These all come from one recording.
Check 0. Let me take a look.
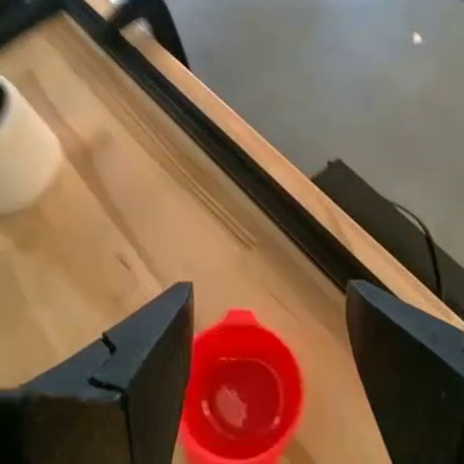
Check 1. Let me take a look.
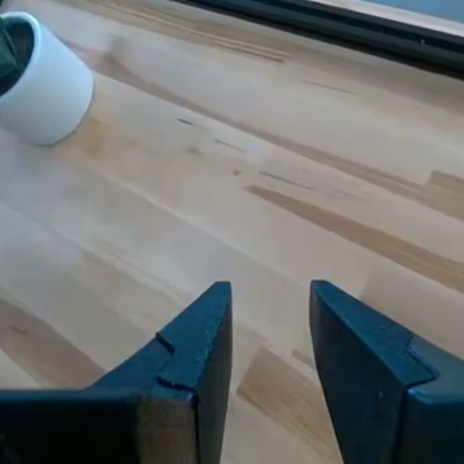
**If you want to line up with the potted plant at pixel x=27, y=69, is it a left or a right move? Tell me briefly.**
My answer: left.

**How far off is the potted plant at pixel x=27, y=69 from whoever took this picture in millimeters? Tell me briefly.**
It's 361 millimetres away.

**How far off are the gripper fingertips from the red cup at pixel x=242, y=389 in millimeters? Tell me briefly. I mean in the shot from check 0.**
192 millimetres from the fingertips.

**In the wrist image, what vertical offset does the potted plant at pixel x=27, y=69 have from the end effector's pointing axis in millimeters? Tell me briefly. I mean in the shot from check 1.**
Roughly 50 millimetres up.

